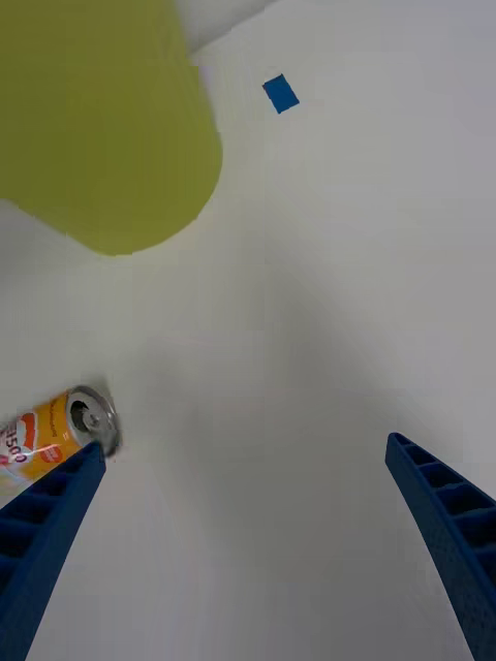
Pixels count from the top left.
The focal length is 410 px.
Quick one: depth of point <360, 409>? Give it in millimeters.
245mm from the camera.

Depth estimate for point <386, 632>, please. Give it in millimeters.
209mm, roughly.

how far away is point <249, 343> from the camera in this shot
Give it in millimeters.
It's roughly 278mm from the lens.

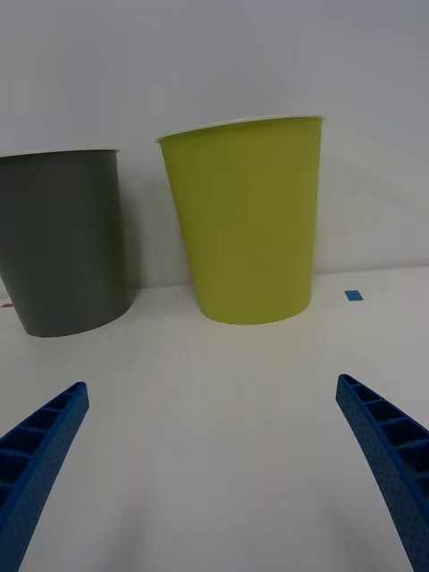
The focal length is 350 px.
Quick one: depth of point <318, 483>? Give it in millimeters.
217mm from the camera.

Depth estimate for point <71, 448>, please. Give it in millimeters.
269mm, roughly.

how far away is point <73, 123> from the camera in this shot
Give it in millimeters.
It's roughly 536mm from the lens.

